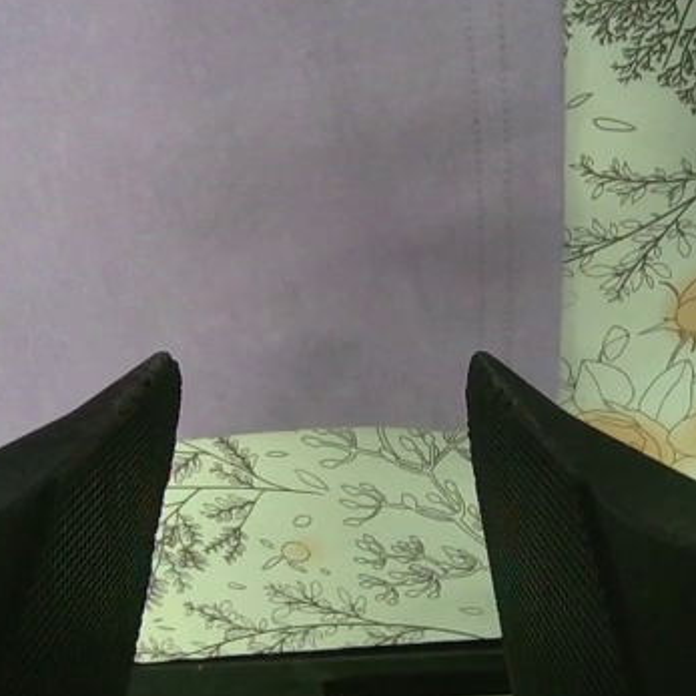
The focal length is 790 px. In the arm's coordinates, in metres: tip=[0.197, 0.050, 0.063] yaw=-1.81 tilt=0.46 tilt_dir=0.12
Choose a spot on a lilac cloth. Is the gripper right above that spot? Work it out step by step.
Lilac cloth: at (83, 79)
Going straight down, the gripper lands at: (360, 254)
Error right in the picture ≈ -0.067 m
Error up in the picture ≈ 0.041 m
Picture right, in the arm's axes = (cos(yaw), sin(yaw)) = (cos(-1.81), sin(-1.81)) = (-0.237, -0.972)
Picture up, in the arm's axes = (-sin(yaw), cos(yaw)) = (0.972, -0.237)
Move = error right * picture right + error up * picture up = -0.067 * (-0.237, -0.972) + 0.041 * (0.972, -0.237) = (0.056, 0.055) m
Goal = tip + move = (0.197, 0.050) + (0.056, 0.055) = (0.253, 0.105) m
Length of the move = sqrt(0.056^2 + 0.055^2) = 0.078 m
Lined up (within 0.02 m)? 0.078 >= 0.02, so no
